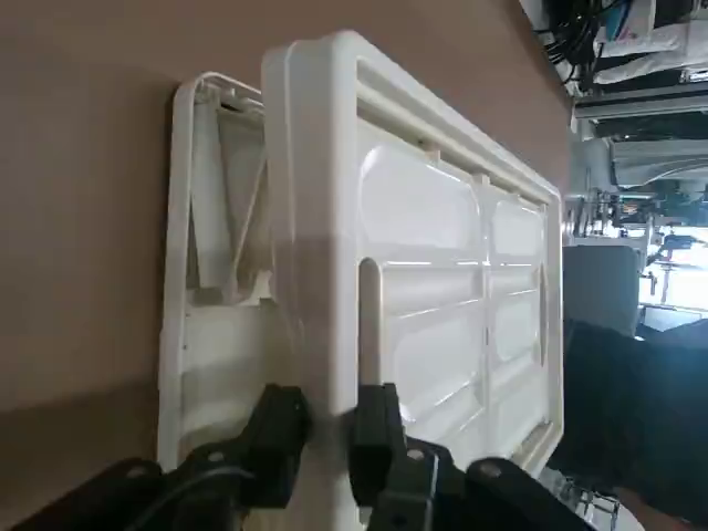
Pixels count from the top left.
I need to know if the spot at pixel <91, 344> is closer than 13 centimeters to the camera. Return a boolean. false
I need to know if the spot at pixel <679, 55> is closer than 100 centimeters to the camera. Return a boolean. false
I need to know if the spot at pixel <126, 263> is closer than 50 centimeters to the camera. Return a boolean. true
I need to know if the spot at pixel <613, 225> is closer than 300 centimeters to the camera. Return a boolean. false
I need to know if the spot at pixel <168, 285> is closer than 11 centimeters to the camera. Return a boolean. false
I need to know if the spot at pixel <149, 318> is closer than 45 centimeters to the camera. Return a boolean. true
